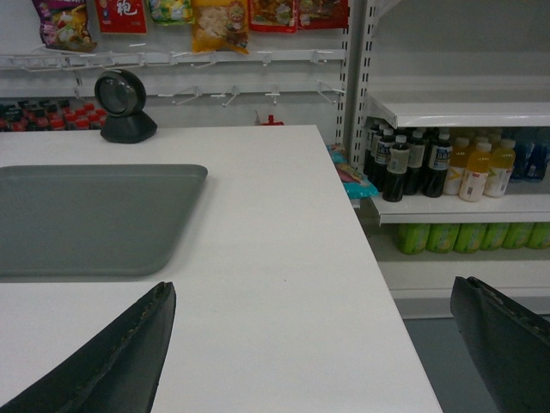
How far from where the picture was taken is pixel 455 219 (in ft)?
3.428

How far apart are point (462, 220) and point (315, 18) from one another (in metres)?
0.760

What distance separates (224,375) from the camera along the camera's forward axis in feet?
0.812

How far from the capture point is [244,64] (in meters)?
1.126

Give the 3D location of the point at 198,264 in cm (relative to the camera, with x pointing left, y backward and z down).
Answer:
(8.6, -35.7, 5.4)

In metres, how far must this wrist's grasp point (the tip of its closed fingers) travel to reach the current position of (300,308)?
0.213

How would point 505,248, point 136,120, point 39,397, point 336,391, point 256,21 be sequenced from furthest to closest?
point 505,248 > point 256,21 > point 136,120 > point 336,391 > point 39,397

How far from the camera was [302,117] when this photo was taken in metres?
1.231

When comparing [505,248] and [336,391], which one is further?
[505,248]

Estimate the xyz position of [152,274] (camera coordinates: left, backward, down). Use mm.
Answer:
(128, -342, 63)

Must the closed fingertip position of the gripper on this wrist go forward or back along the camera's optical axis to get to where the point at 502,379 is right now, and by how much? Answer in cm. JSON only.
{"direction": "back", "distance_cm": 1.9}

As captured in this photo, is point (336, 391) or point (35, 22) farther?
point (35, 22)

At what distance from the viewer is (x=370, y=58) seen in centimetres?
114.2

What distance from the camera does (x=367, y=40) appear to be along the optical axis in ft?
3.660

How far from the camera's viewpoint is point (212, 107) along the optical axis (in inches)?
47.08

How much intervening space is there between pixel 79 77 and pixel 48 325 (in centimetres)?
110.2

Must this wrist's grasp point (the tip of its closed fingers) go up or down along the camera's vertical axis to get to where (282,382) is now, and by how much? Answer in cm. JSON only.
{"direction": "down", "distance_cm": 9.8}

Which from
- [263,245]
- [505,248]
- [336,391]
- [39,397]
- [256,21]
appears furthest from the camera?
[505,248]

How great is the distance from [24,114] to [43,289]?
963 mm

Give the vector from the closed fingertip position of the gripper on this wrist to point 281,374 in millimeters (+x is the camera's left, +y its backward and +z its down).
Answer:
(9, -146, 95)

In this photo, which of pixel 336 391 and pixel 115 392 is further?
pixel 336 391

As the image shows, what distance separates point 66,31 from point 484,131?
134.3cm

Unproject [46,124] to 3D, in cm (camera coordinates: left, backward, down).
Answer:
(71.5, -104.4, -26.8)

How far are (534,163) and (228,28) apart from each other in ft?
3.697

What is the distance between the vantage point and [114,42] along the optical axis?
1072 mm

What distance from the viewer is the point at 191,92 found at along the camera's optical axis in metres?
1.159
